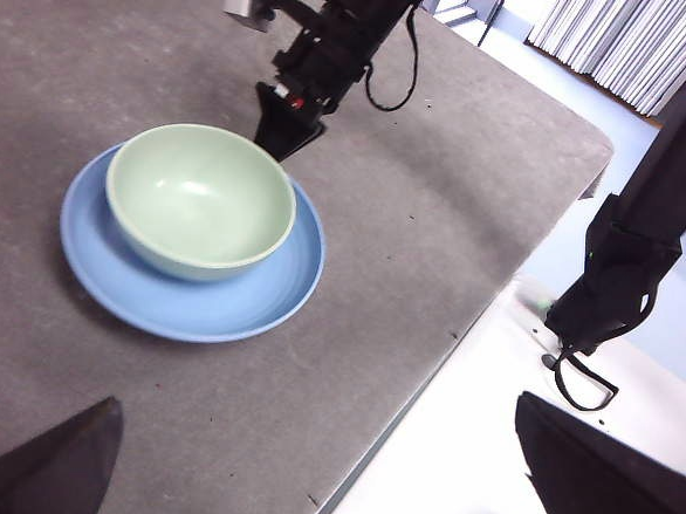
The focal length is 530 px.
After a pan to centre the bowl located at <201, 201> that goes twice as far as needed, on which side of centre does the bowl located at <201, 201> end up, right or left?
[a] left
[b] right
=> b
If the robot shifts sideways to the camera's left, does it go toward or away from the bowl located at <201, 201>?
[a] away from
[b] toward
=> b
Suppose a sheet of paper hides the photo's right half. Would most of the plate located at <240, 307> be hidden?
[a] no
[b] yes
=> a
